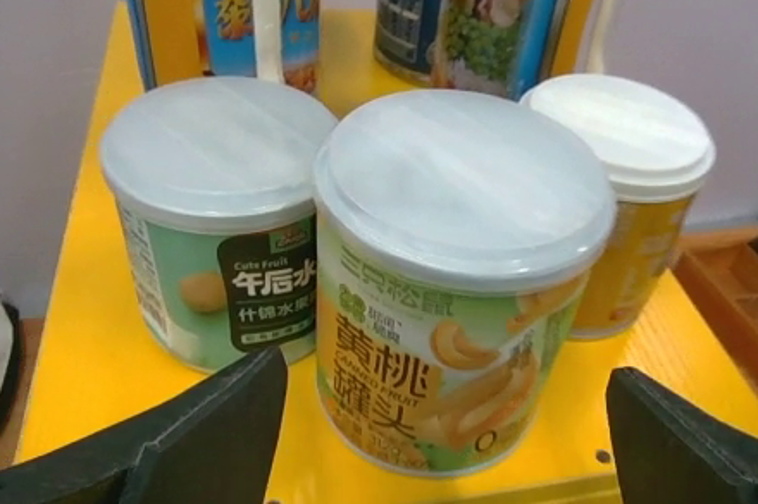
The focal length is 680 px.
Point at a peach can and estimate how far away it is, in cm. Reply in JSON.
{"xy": [455, 301], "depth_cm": 14.7}
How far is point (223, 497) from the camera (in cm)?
11.1
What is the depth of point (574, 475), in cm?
20.7
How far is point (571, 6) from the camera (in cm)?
25.6
